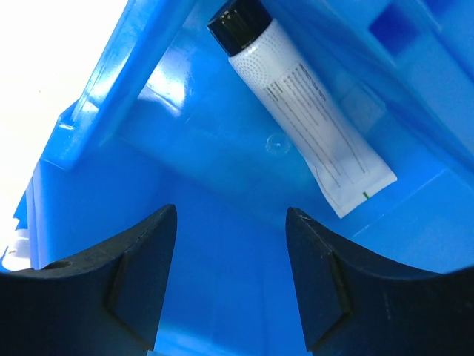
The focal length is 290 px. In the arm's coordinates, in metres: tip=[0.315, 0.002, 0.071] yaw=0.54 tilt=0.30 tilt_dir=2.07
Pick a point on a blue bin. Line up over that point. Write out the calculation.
Blue bin: pixel (152, 137)
Going straight down, the gripper lands at: (229, 153)
Gap right in the image ≈ -0.052 m
Gap up in the image ≈ 0.012 m
Image right, in the arm's axes = (cos(yaw), sin(yaw)) = (cos(0.54), sin(0.54)) = (0.858, 0.514)
Image up, in the arm's axes = (-sin(yaw), cos(yaw)) = (-0.514, 0.858)
Move = gap right × image right + gap up × image up = -0.052 × (0.858, 0.514) + 0.012 × (-0.514, 0.858) = (-0.051, -0.016) m
Goal = tip + move = (0.315, 0.002) + (-0.051, -0.016) = (0.264, -0.014) m
Length of the move = √((-0.051)² + (-0.016)²) = 0.053 m
Lined up already (within 0.02 m)? 0.053 ≥ 0.02, so no
